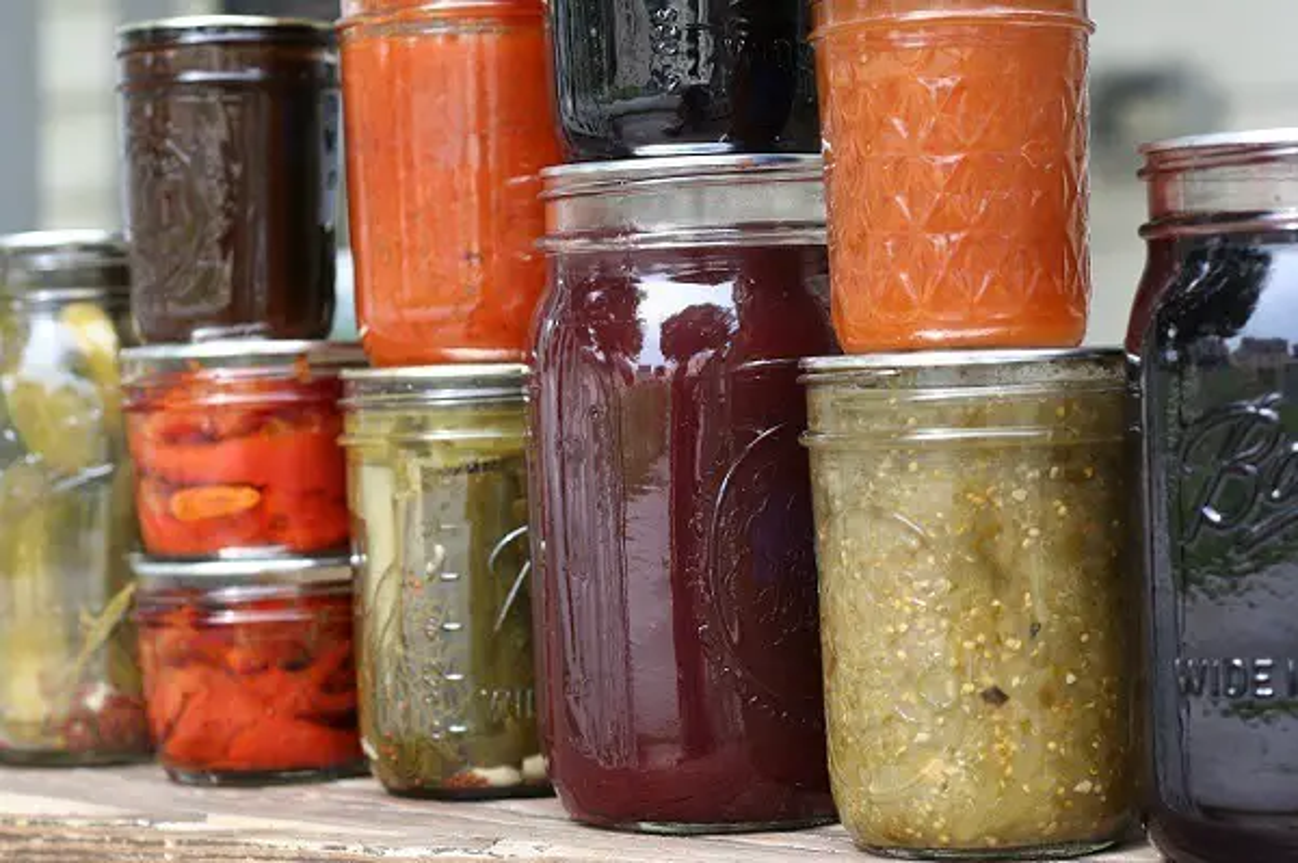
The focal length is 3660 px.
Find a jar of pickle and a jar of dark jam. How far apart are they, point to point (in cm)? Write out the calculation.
Jar of pickle: at (444, 578), depth ≈ 102.7 cm
Jar of dark jam: at (680, 494), depth ≈ 94.3 cm
Offset across the image ≈ 7.0 cm
Depth offset = 102.7 - 94.3 = 8.4 cm
Total distance = sqrt(offset across the image^2 + depth offset^2) = sqrt(7.0^2 + 8.4^2) = 10.9 cm
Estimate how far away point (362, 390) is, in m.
1.043
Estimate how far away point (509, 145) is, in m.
1.027
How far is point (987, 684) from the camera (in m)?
0.893
